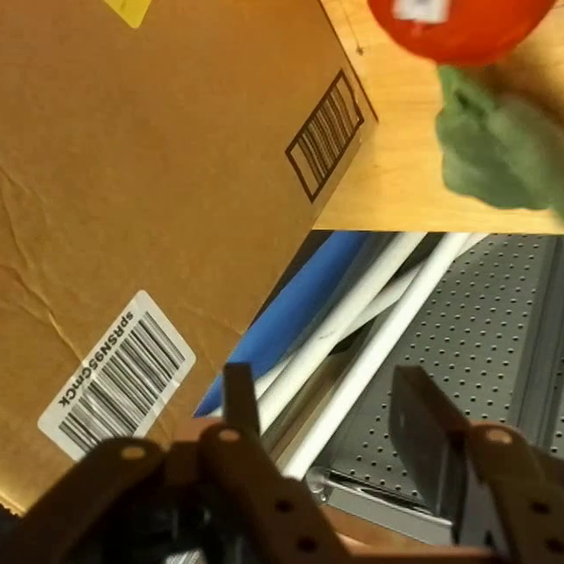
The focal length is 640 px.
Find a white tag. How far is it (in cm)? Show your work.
Position in the image: (110, 402)
Edges: (69, 454), (171, 323)
Apparent span = sqrt((171 - 69)^2 + (454 - 323)^2) = 166 px
Physical span: about 7.5 cm
Depth = focal length * physical span / apparent span = 640 * 7.5 / 166 = 28.9 cm
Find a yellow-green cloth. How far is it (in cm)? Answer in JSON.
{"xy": [508, 151], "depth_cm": 34.3}
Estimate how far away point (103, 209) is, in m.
0.270
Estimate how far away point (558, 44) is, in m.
0.315
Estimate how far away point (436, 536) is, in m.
0.844
